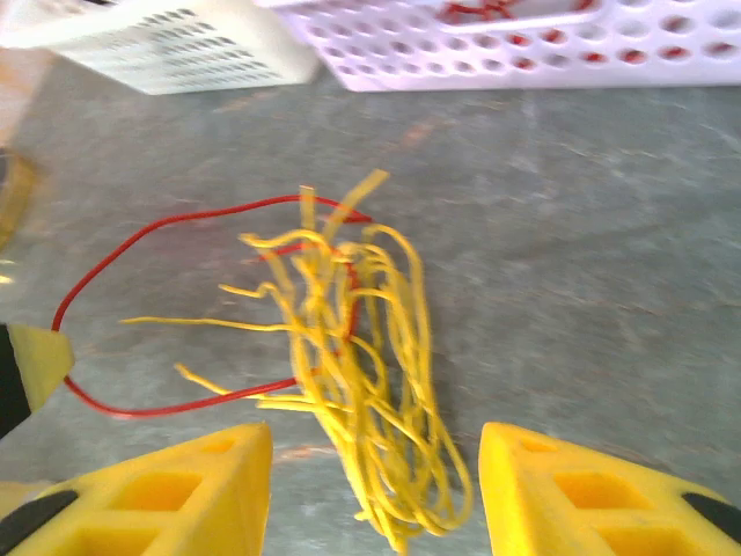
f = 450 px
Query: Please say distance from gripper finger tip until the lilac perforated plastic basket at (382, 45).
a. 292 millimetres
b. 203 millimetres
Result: b
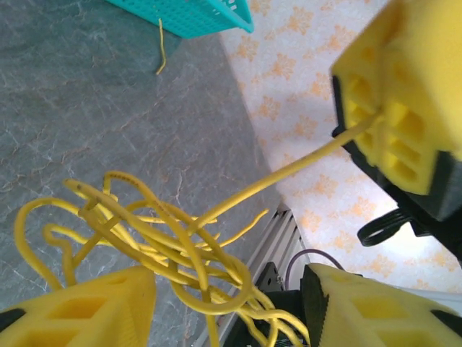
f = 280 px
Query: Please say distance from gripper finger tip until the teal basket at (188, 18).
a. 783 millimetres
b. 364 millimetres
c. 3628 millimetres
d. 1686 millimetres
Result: b
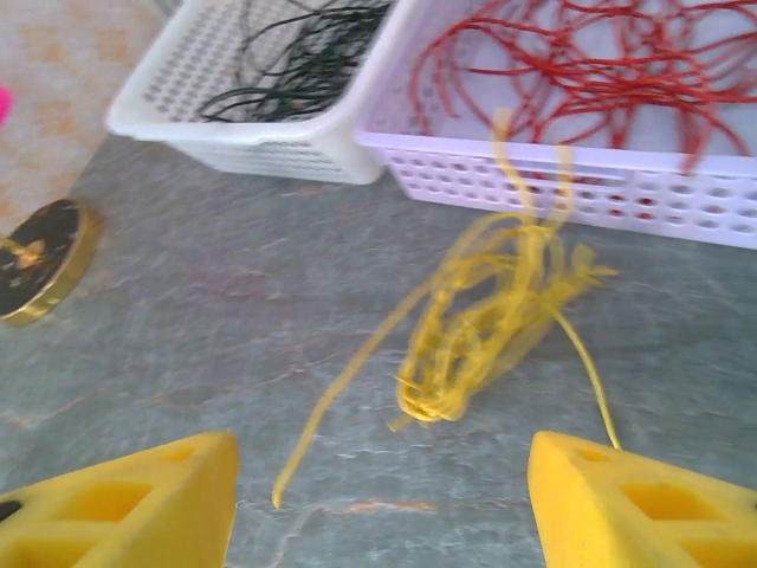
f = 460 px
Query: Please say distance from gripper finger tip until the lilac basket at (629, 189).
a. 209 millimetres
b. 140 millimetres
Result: a
